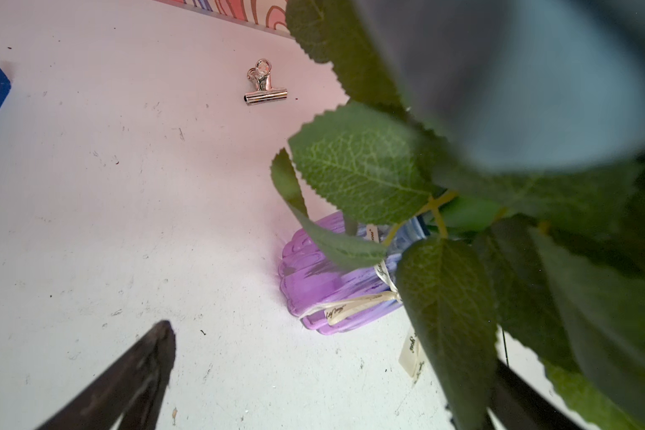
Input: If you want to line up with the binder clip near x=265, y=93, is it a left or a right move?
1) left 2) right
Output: 1
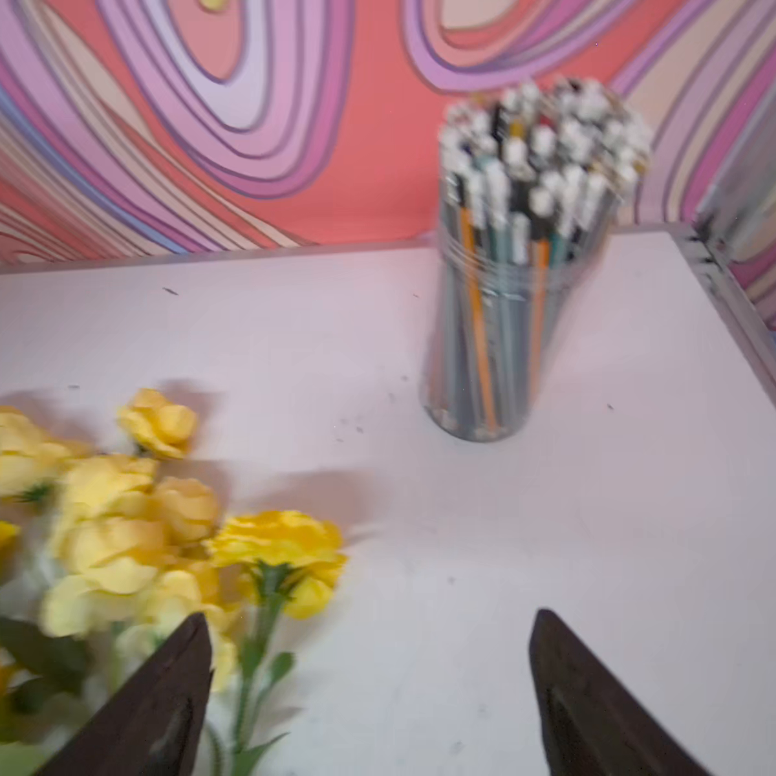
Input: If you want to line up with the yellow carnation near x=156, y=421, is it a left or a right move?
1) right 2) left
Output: 2
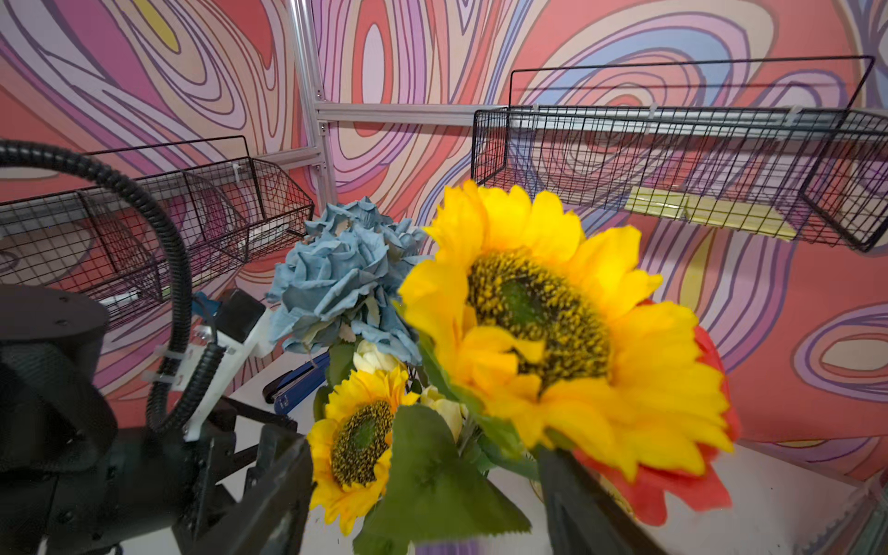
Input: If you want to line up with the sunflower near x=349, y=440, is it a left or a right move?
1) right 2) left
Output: 2
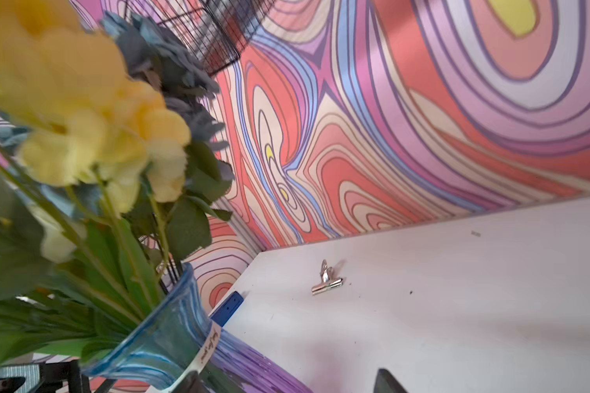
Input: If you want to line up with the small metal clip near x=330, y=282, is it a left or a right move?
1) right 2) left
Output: 1
